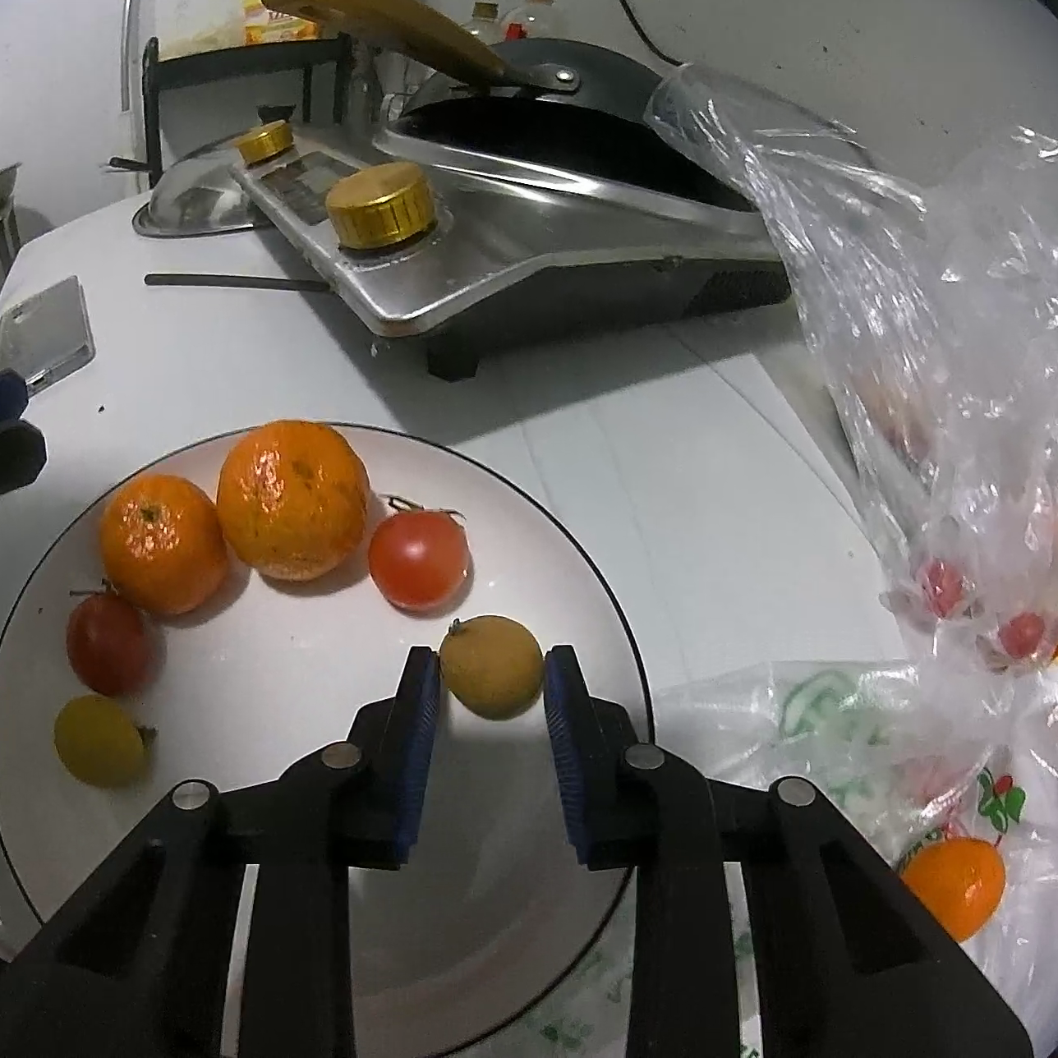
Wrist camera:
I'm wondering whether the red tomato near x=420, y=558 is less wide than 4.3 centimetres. yep
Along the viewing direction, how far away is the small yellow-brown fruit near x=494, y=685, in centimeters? 11.3
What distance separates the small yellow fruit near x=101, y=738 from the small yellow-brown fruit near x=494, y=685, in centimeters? 10.1
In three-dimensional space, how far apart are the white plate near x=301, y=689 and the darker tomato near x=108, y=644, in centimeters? 5.6
